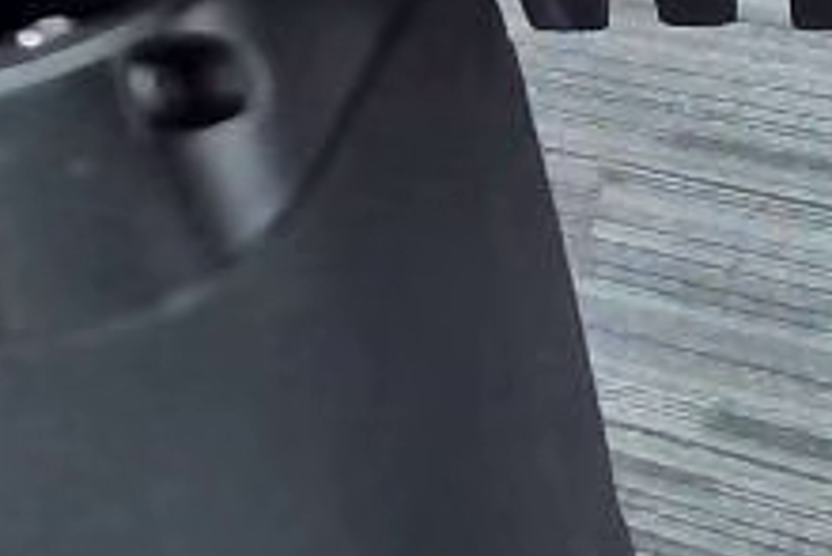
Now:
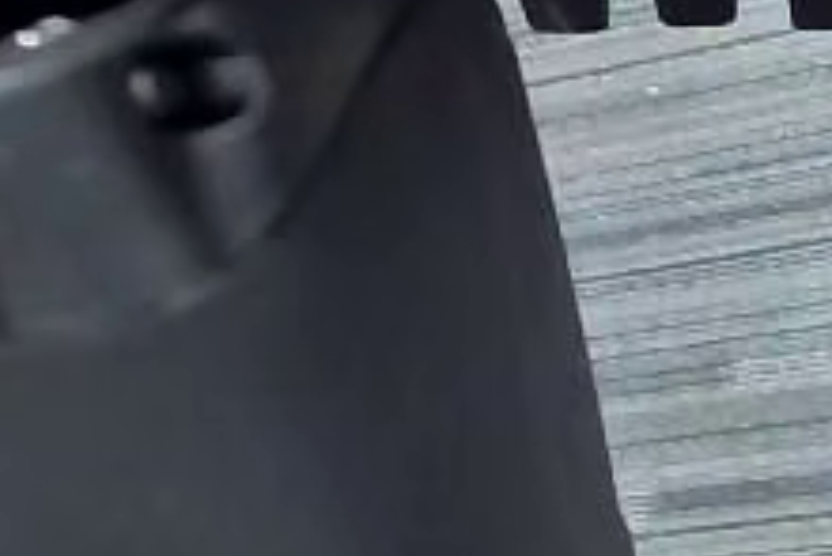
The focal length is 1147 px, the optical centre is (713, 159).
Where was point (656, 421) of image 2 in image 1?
[740, 343]
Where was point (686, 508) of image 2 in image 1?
[745, 437]
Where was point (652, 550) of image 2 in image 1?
[693, 459]
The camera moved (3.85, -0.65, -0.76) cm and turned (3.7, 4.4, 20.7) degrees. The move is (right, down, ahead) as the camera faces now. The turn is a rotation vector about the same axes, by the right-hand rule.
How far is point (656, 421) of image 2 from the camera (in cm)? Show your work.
Same point in image 1: (740, 343)
Lens distortion: small
Corrected for the turn = (740, 343) rotated by (-3.7, -4.4, -20.7) degrees = (731, 412)
Shift in x = 731 − 656 = 75 px
Pixels from centre = 731 − 713 = 18 px
Depth = (focal length × move right − pixels from centre × move ahead) / shift = (1147 × 3.85 − 18 × (-0.76)) / 75 = (4415.95 − (-13.68)) / 75 = 4429.63 / 75 = 59.1 cm
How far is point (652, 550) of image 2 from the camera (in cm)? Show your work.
Same point in image 1: (693, 459)
Lens distortion: small
Corrected for the turn = (693, 459) rotated by (-3.7, -4.4, -20.7) degrees = (728, 542)
Shift in x = 728 − 652 = 76 px
Pixels from centre = 728 − 713 = 15 px
Depth = (focal length × move right − pixels from centre × move ahead) / shift = (1147 × 3.85 − 15 × (-0.76)) / 76 = (4415.95 − (-11.4)) / 76 = 4427.35 / 76 = 58.3 cm
